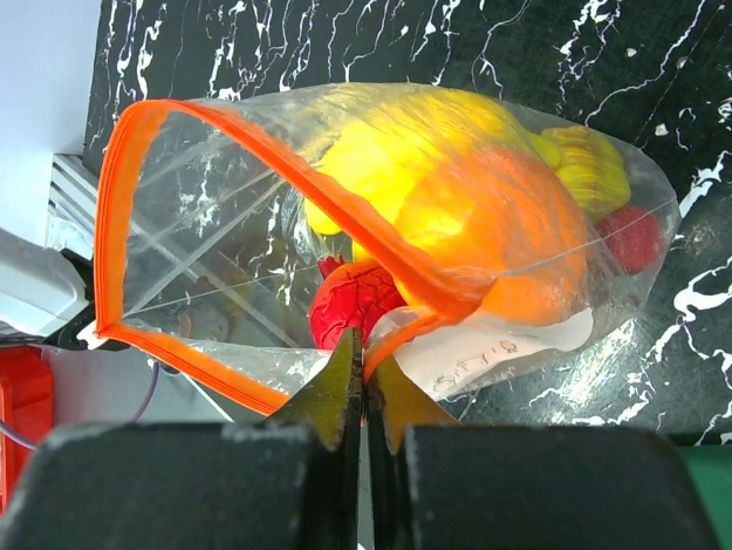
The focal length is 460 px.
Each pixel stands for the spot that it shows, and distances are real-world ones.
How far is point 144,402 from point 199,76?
0.382 m

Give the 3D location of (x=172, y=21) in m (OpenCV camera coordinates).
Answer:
(-0.200, -0.263, 0.477)

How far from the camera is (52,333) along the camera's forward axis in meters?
0.396

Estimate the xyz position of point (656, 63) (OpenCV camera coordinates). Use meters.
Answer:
(0.166, -0.121, 0.260)

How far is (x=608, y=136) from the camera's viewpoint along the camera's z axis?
0.273m

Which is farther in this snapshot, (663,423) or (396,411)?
(663,423)

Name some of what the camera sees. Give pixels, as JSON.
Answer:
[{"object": "red apple", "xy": [629, 240]}]

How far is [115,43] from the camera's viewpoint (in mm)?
537

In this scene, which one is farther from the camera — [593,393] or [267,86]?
[267,86]

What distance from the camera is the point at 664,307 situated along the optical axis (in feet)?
0.897

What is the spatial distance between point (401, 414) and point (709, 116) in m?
0.273

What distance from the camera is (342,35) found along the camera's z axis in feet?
1.211

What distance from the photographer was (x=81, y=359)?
692 mm

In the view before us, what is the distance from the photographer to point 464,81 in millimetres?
320

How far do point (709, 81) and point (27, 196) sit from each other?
2.579 feet

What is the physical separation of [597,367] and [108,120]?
59.9 cm

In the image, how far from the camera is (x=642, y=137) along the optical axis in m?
0.268
